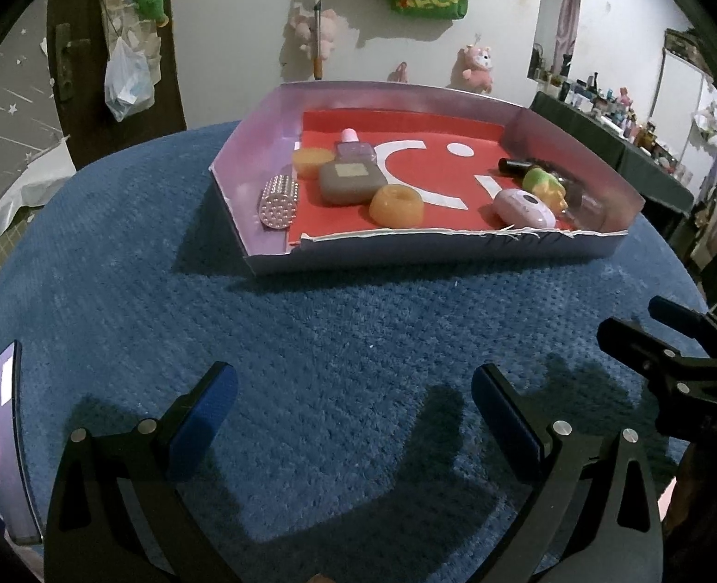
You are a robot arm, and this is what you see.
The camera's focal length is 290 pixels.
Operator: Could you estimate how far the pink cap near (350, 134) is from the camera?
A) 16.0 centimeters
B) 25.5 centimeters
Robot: B
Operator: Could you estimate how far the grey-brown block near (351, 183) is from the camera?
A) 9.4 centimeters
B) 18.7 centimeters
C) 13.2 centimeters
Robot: B
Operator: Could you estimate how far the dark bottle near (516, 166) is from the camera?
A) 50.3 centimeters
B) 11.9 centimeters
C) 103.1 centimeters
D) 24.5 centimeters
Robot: D
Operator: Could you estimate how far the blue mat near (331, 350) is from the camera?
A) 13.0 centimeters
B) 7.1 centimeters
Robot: A
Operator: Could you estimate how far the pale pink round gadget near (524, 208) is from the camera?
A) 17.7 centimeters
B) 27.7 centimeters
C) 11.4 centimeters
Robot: A
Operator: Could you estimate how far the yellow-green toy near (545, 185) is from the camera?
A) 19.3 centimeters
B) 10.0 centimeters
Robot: A
